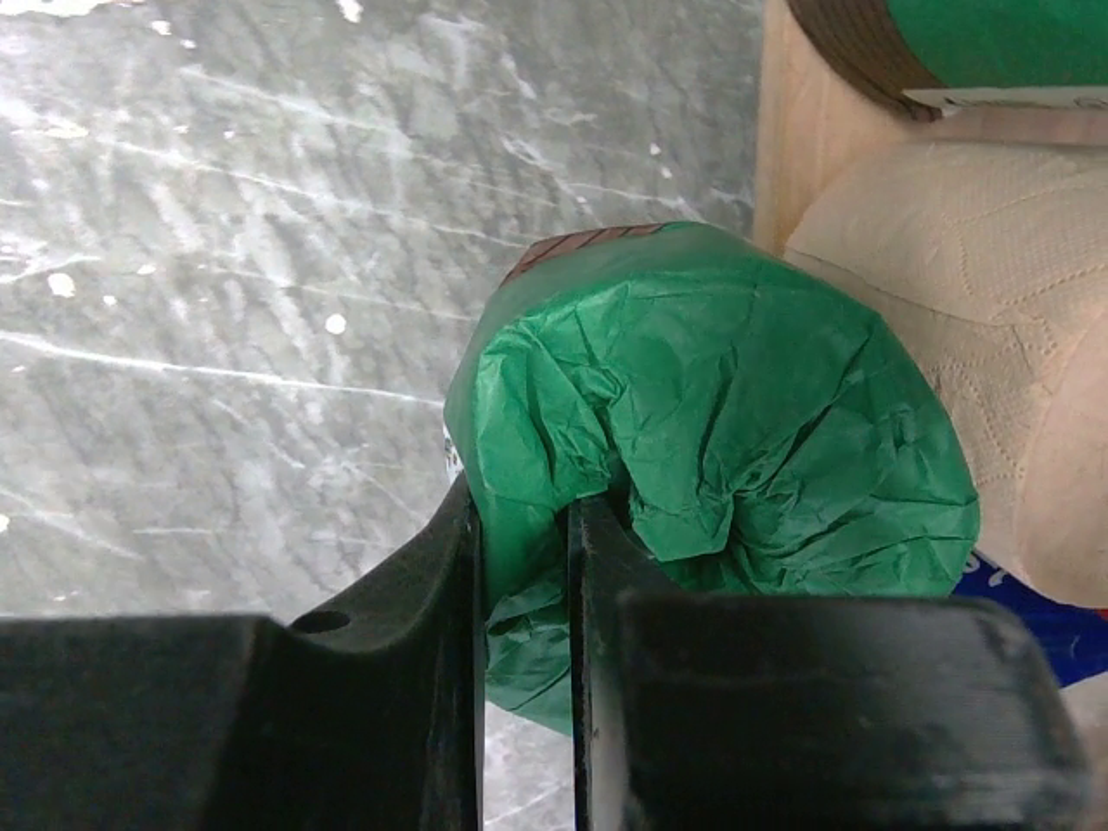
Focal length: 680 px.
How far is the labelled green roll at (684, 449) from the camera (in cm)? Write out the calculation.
True span ≈ 8.5 cm
Endpoints: (484, 523), (915, 365)
Span in pixels = √((915 − 484)² + (523 − 365)²) = 459 px
Depth = focal length × true span ÷ span in pixels = 680 × 8.5 ÷ 459 = 12.6 cm
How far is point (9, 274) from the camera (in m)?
0.237
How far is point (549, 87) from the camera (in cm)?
25.4
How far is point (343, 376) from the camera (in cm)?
28.1
